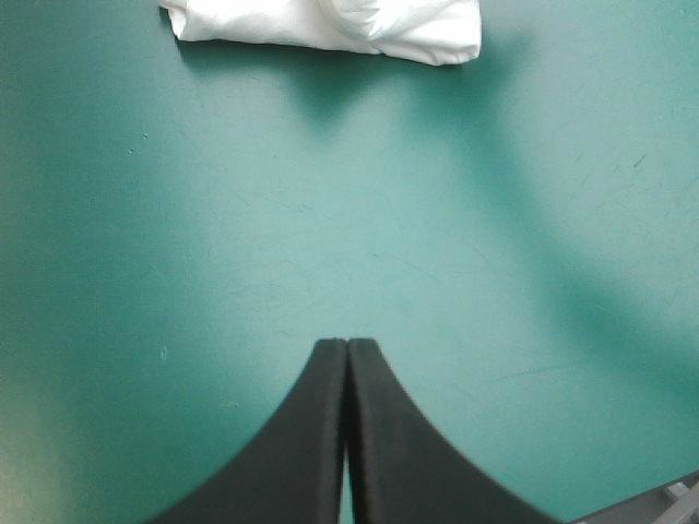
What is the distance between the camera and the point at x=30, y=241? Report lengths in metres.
0.326
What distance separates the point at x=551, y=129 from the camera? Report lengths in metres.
0.410
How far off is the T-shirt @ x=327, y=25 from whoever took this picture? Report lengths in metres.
0.383
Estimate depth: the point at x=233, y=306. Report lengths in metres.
0.336
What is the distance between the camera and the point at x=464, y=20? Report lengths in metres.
0.390
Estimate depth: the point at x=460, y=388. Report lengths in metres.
0.345
